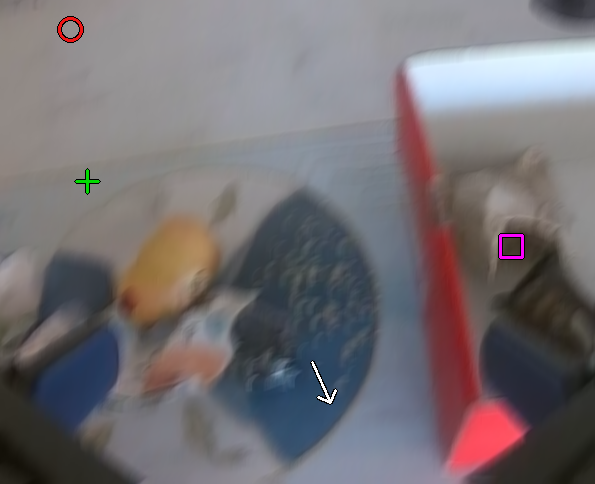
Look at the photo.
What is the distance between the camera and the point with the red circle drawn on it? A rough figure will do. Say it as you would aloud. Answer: Sixty centimetres.
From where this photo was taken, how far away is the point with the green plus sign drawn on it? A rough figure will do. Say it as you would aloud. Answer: Forty-six centimetres.
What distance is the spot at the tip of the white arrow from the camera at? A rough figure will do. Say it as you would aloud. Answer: Thirty-three centimetres.
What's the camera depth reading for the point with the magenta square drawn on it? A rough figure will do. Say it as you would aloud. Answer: Thirty-four centimetres.
